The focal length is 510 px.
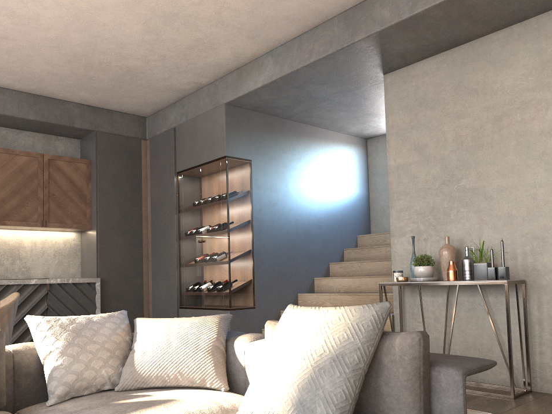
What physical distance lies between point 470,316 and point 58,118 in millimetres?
4948

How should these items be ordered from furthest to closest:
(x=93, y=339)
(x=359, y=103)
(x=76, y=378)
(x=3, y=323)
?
(x=359, y=103) → (x=3, y=323) → (x=93, y=339) → (x=76, y=378)

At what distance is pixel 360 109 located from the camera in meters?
5.88

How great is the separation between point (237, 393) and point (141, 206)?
4.68 metres

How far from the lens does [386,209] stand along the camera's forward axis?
6818mm

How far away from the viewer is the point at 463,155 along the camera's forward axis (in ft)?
14.0

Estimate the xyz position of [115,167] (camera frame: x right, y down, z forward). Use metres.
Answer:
(-2.00, -0.49, 6.45)

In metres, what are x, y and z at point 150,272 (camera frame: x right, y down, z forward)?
(-1.60, 0.84, 6.50)

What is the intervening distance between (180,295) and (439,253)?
316 cm

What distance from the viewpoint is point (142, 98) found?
6187mm

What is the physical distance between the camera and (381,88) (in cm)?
526

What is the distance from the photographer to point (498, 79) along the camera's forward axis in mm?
4097

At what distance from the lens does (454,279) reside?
394cm

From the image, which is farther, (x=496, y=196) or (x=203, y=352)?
(x=496, y=196)

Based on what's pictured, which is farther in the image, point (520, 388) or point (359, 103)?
point (359, 103)

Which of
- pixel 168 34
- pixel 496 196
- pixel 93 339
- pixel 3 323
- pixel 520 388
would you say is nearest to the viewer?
pixel 93 339

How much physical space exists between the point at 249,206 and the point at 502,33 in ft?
9.37

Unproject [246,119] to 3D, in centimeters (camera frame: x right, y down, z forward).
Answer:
(-32, -96, 574)

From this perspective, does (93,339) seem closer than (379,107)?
Yes

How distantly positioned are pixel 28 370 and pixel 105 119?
466cm

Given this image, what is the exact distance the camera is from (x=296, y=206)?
20.0 ft

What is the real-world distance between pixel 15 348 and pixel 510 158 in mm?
3562

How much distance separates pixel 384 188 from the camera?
6869mm
